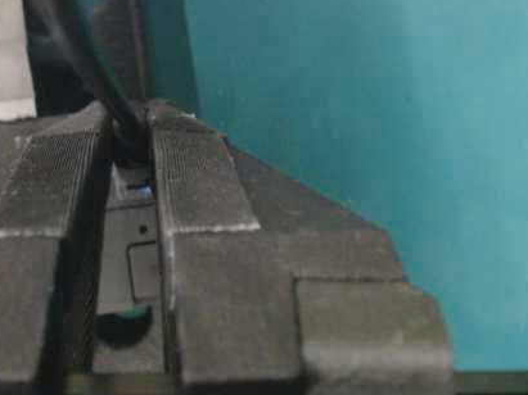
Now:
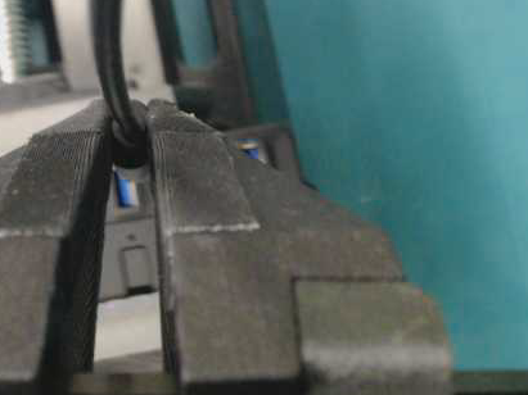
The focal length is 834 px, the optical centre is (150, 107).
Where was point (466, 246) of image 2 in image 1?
[406, 259]
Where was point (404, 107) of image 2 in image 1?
[341, 78]
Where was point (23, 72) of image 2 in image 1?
out of view
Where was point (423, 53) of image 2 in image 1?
[370, 9]
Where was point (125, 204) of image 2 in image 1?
out of view
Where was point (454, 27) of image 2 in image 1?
out of view
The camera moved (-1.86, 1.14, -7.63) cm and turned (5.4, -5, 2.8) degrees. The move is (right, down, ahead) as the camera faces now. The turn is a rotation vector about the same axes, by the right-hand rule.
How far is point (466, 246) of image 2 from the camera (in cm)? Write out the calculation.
Match in image 1: (406, 259)
Lens distortion: small
With the camera's turn undone = (406, 259) rotated by (-5.4, 5, -2.8) degrees = (504, 333)
Shift in y = 333 - 246 = 87 px
Pixels from centre = 333 - 107 = 226 px
Depth = (focal length × move down - pixels from centre × move ahead) / shift = (834 × 1.14 - 226 × (-7.63)) / 87 = (950.76 - (-1724.38)) / 87 = 2675.14 / 87 = 30.7 cm
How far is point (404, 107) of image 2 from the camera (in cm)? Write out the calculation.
Match in image 1: (341, 78)
Lens distortion: small
With the camera's turn undone = (341, 78) rotated by (-5.4, 5, -2.8) degrees = (420, 146)
Shift in y = 146 - 107 = 39 px
Pixels from centre = 146 - 107 = 39 px
Depth = (focal length × move down - pixels from centre × move ahead) / shift = (834 × 1.14 - 39 × (-7.63)) / 39 = (950.76 - (-297.57)) / 39 = 1248.33 / 39 = 32.0 cm
